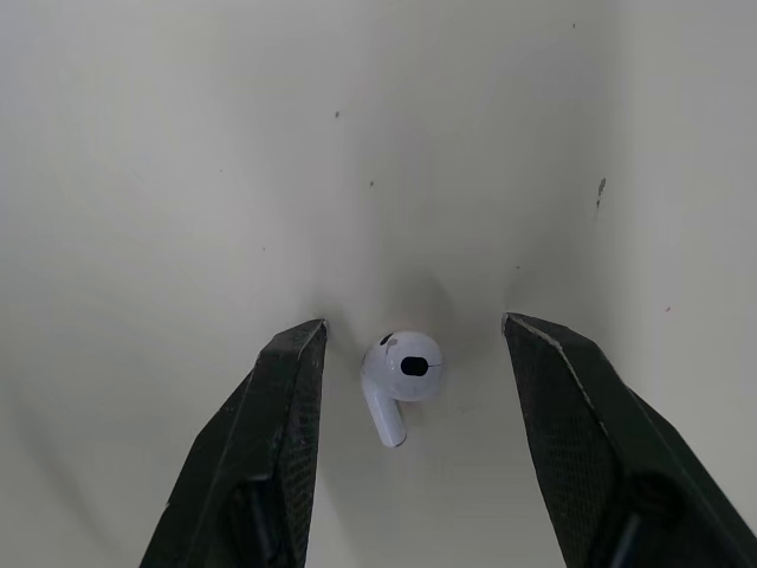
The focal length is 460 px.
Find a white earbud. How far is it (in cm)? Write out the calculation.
Pixel: (400, 369)
Edge pixels: (372, 416), (425, 336)
Size in pixels = sqrt((425 - 372)^2 + (416 - 336)^2) = 96 px
Actual size: about 2.3 cm
Depth = focal length * actual size / size in pixels = 460 * 2.3 / 96 = 11.0 cm
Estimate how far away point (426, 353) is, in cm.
10.4
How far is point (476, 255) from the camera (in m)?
0.105
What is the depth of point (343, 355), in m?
0.109
